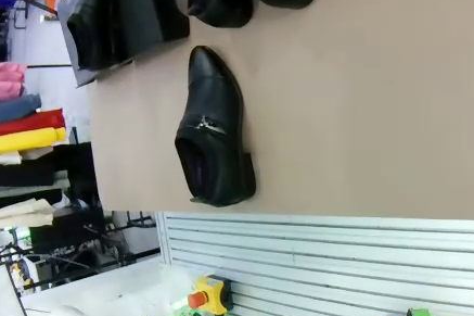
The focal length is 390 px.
Q1. Let's figure out how wide the lone shoe at (213, 126) is. [mm]
A1. ~105 mm.

Q2. Depth to the lone shoe at (213, 126), please. [mm]
A2. ~576 mm.

